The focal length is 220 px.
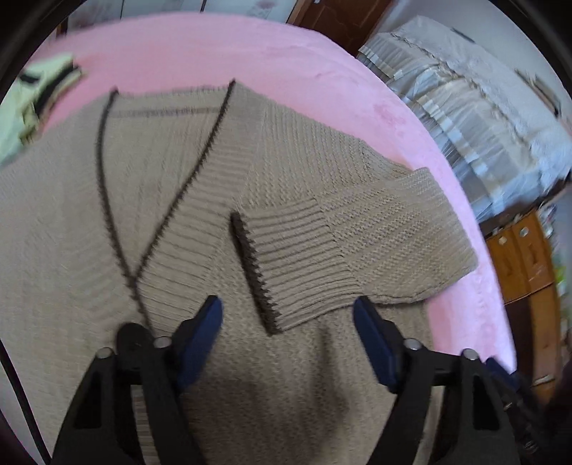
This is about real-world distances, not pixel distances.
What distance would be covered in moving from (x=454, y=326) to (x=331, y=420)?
19.5cm

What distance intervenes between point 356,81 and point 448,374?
2.062ft

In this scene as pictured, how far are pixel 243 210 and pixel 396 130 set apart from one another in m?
0.388

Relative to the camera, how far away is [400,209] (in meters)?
0.210

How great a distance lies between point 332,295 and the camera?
146 mm

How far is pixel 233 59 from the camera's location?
293 mm

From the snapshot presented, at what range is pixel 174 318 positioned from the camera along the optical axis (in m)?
0.109

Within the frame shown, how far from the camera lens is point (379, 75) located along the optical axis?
41.50 inches

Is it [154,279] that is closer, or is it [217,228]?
[154,279]

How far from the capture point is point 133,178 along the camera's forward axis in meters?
0.132

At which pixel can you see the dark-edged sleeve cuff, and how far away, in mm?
(275, 286), 133 mm

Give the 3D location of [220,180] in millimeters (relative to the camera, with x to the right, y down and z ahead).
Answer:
(-49, -47, 157)

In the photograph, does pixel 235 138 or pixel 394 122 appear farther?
pixel 394 122

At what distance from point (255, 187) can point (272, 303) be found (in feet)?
0.287

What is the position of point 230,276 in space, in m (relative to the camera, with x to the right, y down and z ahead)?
(-0.034, 0.021, 0.132)

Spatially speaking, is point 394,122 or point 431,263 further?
point 394,122

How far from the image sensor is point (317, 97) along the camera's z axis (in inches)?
11.77

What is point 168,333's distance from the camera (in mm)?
103
